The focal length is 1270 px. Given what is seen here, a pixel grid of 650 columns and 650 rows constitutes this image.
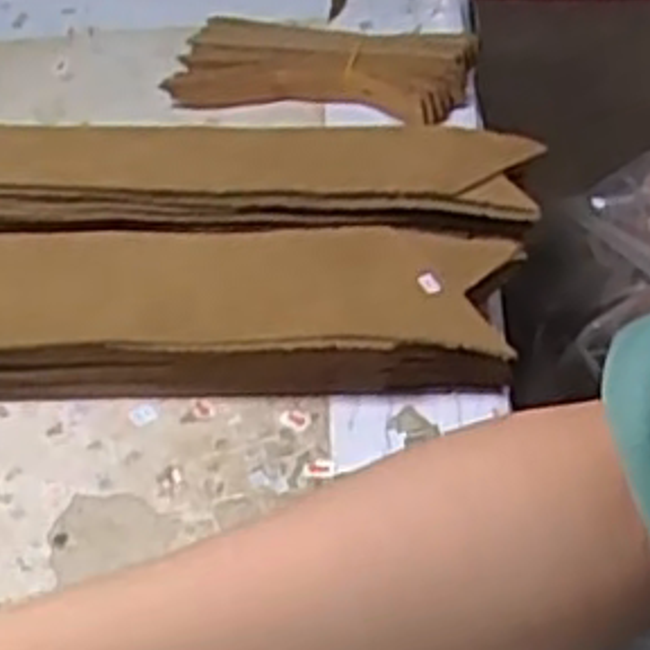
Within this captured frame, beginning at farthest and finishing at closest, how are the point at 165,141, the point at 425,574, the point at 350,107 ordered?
the point at 350,107, the point at 165,141, the point at 425,574

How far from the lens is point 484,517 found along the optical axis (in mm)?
353

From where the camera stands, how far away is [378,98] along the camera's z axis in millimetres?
569

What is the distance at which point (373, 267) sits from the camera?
463 mm

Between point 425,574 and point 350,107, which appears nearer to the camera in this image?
point 425,574

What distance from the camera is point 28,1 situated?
66.0 centimetres

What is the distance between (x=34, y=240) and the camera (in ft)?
1.63

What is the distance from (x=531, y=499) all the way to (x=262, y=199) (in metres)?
0.19

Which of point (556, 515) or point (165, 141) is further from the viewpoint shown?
point (165, 141)

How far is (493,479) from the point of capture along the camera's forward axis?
0.36 meters

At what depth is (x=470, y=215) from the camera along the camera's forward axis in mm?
490

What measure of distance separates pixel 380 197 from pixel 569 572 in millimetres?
182

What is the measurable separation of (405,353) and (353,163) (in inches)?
3.48

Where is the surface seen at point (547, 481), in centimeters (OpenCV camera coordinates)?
(6.3, 4.4, 36.2)

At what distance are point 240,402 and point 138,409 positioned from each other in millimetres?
38

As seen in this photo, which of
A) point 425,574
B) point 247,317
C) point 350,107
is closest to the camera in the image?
point 425,574

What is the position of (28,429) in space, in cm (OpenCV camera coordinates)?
(-10.9, 3.9, 47.3)

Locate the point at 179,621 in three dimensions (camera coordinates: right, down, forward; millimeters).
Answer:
(-36, 73, 318)

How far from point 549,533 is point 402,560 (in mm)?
44

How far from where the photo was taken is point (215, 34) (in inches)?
23.43

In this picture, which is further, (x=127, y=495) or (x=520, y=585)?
(x=127, y=495)

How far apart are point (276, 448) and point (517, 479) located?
0.12 m

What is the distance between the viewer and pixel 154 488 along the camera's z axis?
1.480ft
